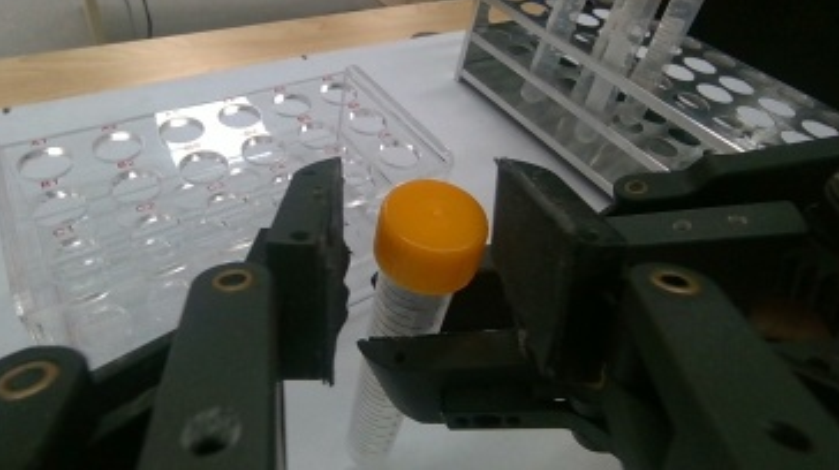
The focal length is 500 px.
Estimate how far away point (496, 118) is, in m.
0.36
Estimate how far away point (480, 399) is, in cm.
10.3
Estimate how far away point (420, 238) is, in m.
0.10
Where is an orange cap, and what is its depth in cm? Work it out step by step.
Position in the image: (432, 231)
Opposite edges: (417, 290), (443, 183)
Size in the image = √((443 − 417)² + (290 − 183)²) = 110 px
True size ≈ 2.2 cm
Depth = focal length × true size / size in the image = 500 × 2.2 / 110 = 10.0 cm
